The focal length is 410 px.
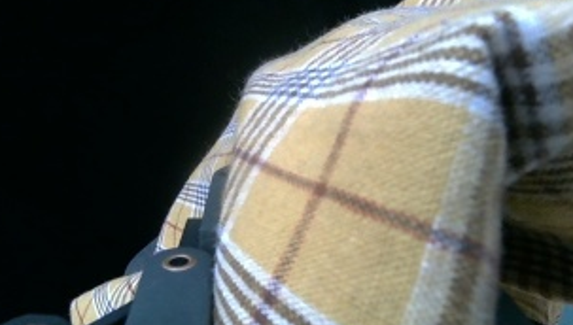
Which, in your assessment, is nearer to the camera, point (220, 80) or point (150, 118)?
point (150, 118)

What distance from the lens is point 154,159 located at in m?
1.085

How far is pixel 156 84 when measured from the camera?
1038 millimetres

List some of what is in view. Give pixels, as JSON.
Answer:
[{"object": "cloth", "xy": [381, 216]}]

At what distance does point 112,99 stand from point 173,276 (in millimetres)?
1014

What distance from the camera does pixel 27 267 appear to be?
3.250 ft

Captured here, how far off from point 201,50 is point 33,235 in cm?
64.6

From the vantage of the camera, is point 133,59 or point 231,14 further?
point 231,14

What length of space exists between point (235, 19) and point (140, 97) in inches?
13.28

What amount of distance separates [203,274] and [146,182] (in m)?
1.077

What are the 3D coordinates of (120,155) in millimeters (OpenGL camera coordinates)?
(-435, 17, -1033)

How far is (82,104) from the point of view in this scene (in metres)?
0.953

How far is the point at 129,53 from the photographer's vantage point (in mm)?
982

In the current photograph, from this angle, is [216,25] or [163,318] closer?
[163,318]

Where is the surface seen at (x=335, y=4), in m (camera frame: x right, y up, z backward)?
(0.148, 0.491, -1.302)

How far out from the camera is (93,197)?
3.376ft

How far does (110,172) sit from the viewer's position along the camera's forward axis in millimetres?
1032

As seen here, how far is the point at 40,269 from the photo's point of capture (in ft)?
3.311
